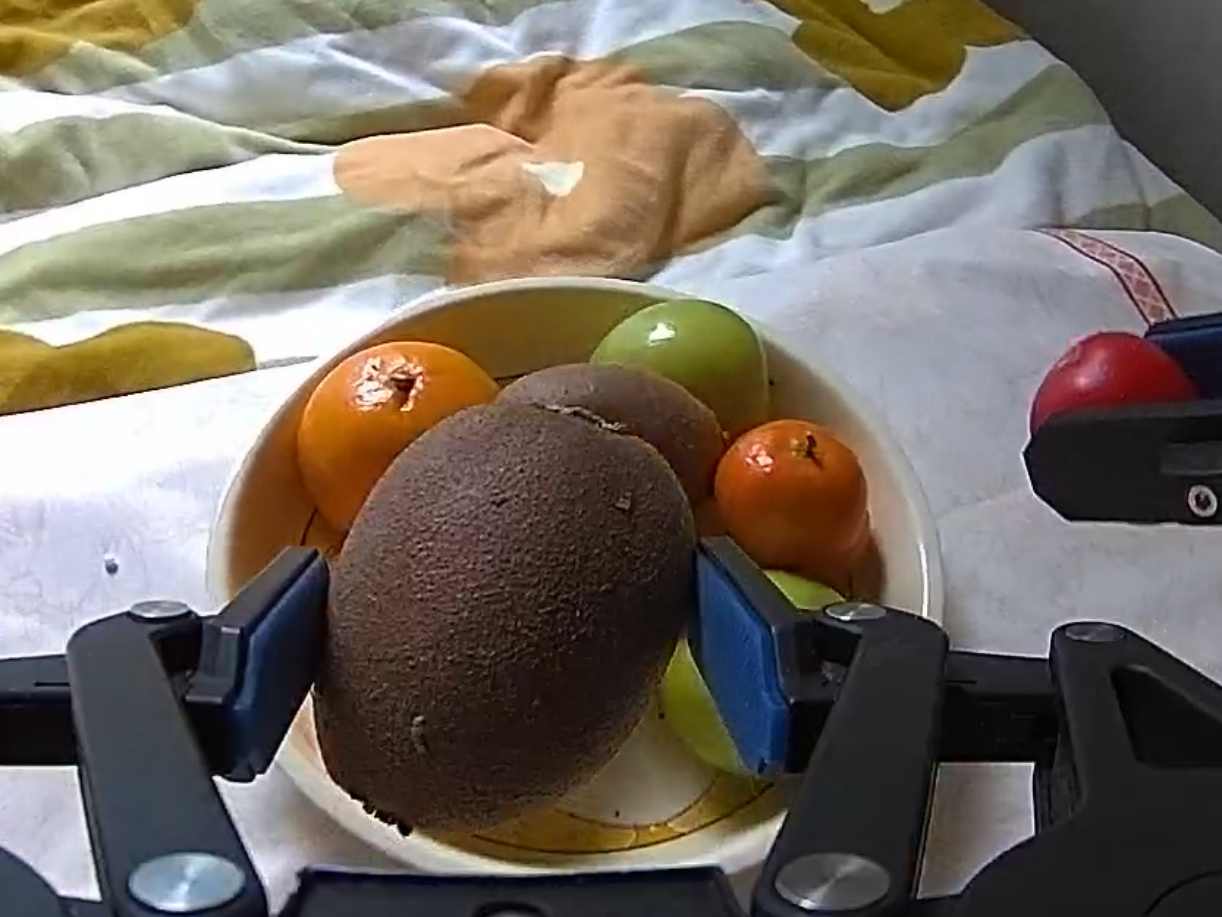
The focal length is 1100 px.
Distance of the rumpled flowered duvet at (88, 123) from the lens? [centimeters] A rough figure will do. Measured from the camera, the rumpled flowered duvet at (88, 123) is 75 centimeters away.
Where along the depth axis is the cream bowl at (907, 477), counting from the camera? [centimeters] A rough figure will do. In this image, the depth of the cream bowl at (907, 477) is roughly 30 centimeters.
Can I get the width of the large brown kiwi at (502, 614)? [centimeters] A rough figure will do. For the large brown kiwi at (502, 614), the width is 5 centimeters.
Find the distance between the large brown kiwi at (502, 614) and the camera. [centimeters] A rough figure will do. The large brown kiwi at (502, 614) appears at a camera distance of 13 centimeters.
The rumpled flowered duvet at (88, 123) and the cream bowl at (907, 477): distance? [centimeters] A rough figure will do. distance from the rumpled flowered duvet at (88, 123) to the cream bowl at (907, 477) is roughly 65 centimeters
